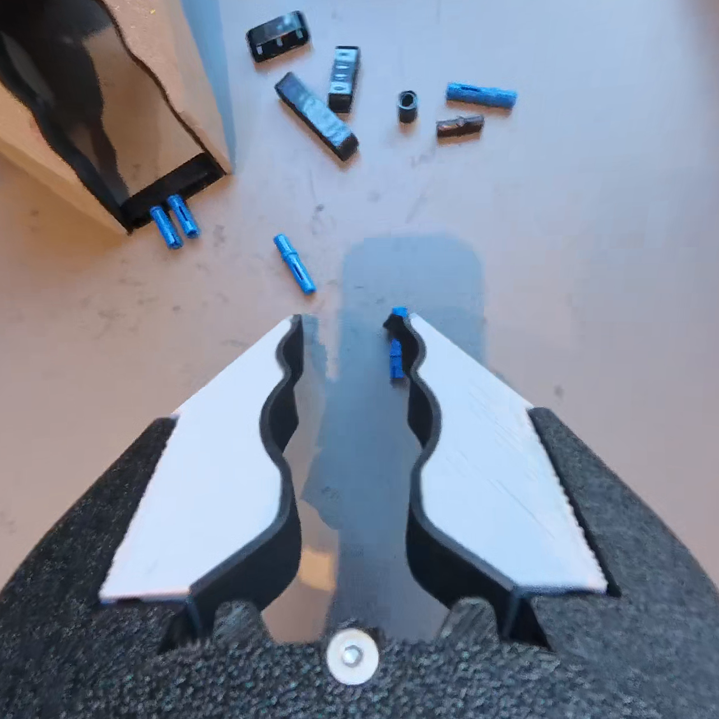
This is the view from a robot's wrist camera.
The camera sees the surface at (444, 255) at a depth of 156 mm.
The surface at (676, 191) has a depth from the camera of 148 mm.
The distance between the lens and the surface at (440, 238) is 157 mm.
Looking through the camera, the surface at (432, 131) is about 163 mm away.
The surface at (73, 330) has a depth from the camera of 173 mm.
